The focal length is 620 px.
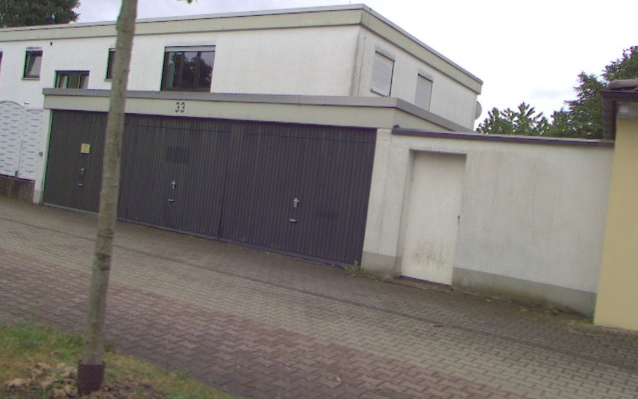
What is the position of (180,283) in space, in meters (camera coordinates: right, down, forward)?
(-1.69, 1.00, 7.60)

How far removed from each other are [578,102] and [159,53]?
77.8 feet

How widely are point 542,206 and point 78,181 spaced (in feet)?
35.2

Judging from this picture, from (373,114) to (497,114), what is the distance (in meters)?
36.8

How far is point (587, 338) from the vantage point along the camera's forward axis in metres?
7.03

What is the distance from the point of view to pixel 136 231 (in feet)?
40.4

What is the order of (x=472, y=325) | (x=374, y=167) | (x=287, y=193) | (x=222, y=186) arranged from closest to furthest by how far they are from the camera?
(x=472, y=325) → (x=374, y=167) → (x=287, y=193) → (x=222, y=186)

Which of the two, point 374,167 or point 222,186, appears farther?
point 222,186

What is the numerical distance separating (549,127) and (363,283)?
31182 millimetres

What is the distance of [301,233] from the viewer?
11009 millimetres

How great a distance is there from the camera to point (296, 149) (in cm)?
1123

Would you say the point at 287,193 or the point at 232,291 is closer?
the point at 232,291

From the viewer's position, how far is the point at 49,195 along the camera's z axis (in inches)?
604

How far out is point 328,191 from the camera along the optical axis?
35.3ft

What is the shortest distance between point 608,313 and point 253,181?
21.6 ft

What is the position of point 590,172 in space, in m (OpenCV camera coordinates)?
(3.71, -0.35, 8.41)

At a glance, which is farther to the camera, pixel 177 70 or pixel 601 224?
pixel 177 70

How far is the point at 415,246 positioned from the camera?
10009 millimetres

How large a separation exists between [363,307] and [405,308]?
583 mm

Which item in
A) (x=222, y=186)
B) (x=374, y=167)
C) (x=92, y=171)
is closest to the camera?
(x=374, y=167)

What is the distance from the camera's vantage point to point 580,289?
27.4 feet

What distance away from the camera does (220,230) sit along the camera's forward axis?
1213 centimetres

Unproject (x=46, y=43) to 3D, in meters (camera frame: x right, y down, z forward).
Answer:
(-11.61, -6.39, 26.31)
